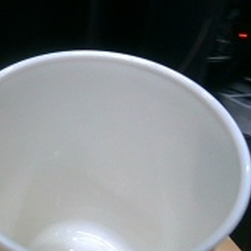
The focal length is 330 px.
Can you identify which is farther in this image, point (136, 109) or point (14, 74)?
point (136, 109)

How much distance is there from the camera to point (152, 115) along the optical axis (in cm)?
10.8

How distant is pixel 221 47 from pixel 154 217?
5.912 feet

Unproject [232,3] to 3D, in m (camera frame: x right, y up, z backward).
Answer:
(0.500, 0.591, -1.750)

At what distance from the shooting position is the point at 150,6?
1.39 m

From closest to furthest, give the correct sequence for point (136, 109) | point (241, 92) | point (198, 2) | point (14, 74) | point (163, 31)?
1. point (14, 74)
2. point (136, 109)
3. point (198, 2)
4. point (163, 31)
5. point (241, 92)

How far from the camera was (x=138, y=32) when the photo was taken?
1.46 meters

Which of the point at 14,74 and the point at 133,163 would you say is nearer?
the point at 14,74

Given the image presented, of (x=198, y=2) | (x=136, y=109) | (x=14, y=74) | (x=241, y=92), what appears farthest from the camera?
(x=241, y=92)

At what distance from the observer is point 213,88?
1861 mm

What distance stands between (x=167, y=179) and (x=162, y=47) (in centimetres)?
140.9

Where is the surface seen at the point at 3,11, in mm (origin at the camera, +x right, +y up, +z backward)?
(-410, 391, -1064)

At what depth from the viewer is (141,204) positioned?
0.13 m

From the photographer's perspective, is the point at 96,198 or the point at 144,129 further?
the point at 96,198

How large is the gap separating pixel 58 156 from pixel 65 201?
0.092ft

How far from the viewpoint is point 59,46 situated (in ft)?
4.50

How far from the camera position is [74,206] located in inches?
5.84

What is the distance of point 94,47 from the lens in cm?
143.8

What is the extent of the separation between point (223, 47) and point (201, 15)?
525mm

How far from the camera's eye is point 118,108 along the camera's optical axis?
0.377 feet

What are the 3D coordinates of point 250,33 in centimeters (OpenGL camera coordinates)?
(63.5, 48.0, -191.1)

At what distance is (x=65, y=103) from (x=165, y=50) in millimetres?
1405
